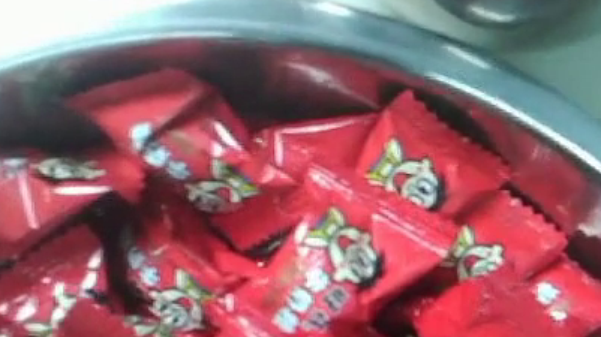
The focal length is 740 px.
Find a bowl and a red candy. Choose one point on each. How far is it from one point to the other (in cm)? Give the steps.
Bowl: at (287, 56), depth ≈ 13.3 cm
Red candy: at (414, 156), depth ≈ 14.0 cm
Offset in the image plane ≈ 2.9 cm
Depth offset = 14.0 - 13.3 = 0.7 cm
Straight-line distance = sqrt(offset in the image plane^2 + depth offset^2) = sqrt(2.9^2 + 0.7^2) = 3.0 cm
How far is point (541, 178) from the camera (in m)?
0.14
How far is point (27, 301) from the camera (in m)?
0.14
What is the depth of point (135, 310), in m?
0.15
